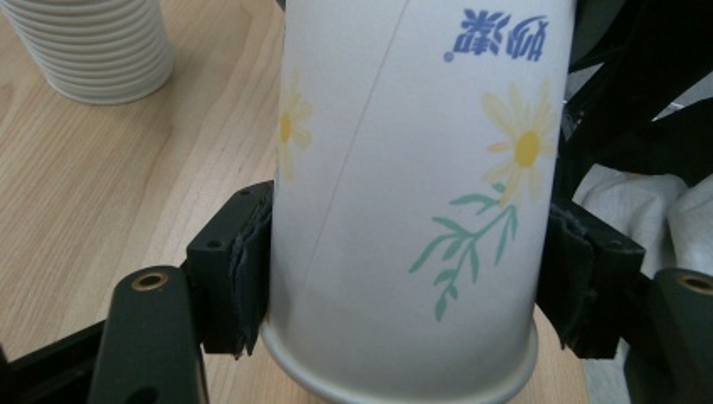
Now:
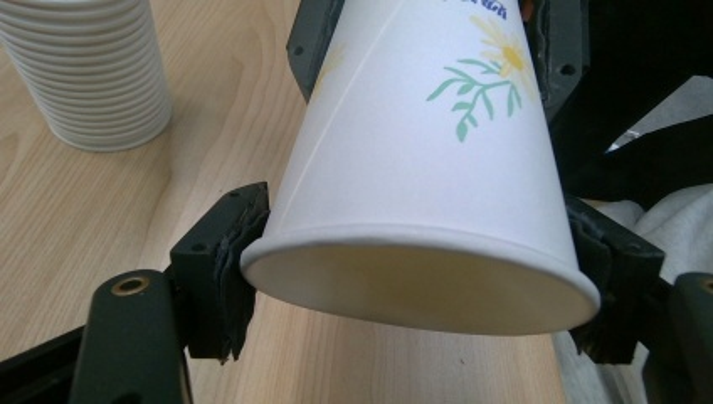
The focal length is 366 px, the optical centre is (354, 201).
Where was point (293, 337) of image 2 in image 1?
hidden
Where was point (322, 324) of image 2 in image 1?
hidden
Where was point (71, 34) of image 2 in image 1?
out of view
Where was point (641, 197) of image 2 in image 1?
[688, 171]
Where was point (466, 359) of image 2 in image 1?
hidden
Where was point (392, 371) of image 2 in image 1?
hidden
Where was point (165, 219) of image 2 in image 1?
[163, 177]
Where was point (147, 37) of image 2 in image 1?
out of view
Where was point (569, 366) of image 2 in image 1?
hidden
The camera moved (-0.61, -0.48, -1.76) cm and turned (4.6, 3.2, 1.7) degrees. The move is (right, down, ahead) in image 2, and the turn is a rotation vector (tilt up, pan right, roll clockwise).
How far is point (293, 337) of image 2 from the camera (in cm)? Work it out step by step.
Match in image 1: hidden, so can't triangulate
Depth by eye ≈ 19.1 cm
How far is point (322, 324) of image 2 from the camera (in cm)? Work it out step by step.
Match in image 1: hidden, so can't triangulate
Depth by eye ≈ 19.9 cm
